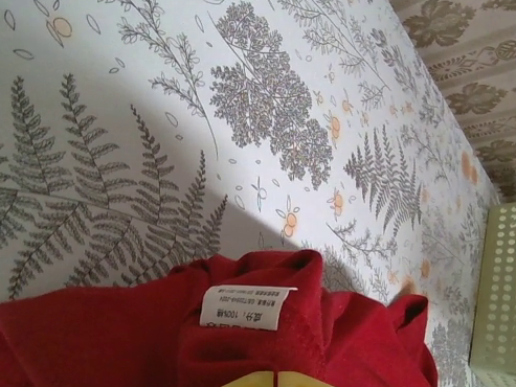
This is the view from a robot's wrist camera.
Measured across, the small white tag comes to 1.2 cm.
